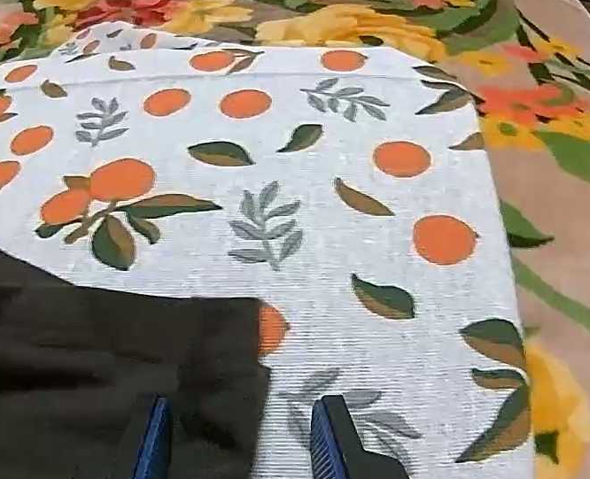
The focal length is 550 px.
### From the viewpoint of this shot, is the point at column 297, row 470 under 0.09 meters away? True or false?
false

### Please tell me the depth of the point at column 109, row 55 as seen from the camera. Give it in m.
0.292 meters

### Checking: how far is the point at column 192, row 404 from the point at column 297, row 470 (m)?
0.033 meters

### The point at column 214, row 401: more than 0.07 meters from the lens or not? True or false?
true

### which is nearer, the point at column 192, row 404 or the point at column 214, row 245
the point at column 192, row 404

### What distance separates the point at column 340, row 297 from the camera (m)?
0.174 meters

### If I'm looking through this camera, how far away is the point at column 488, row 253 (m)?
0.184 meters

